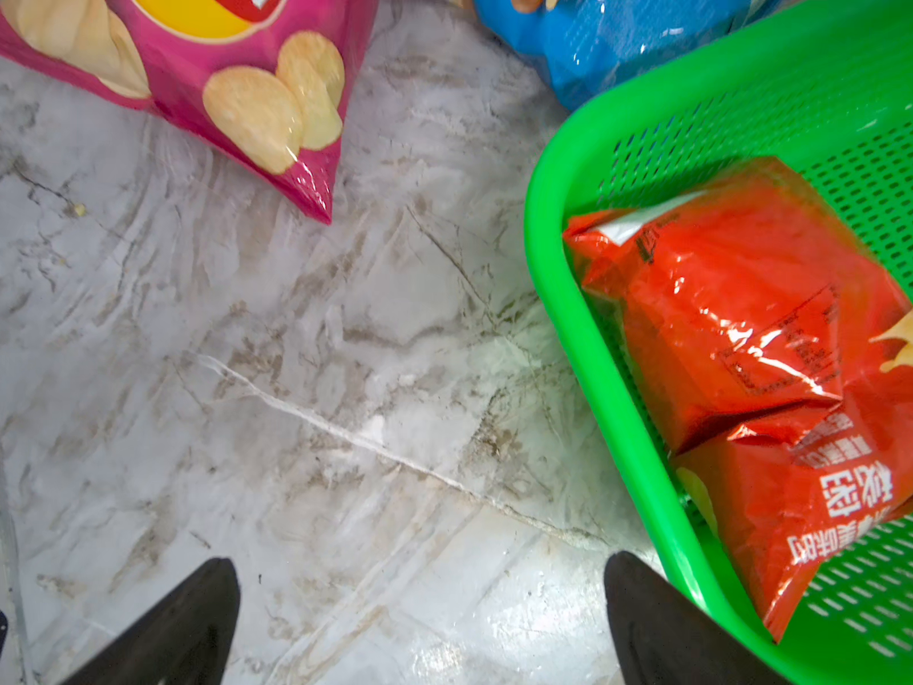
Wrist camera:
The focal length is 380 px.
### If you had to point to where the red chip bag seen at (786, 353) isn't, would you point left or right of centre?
Left.

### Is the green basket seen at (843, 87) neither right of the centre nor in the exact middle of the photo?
No.

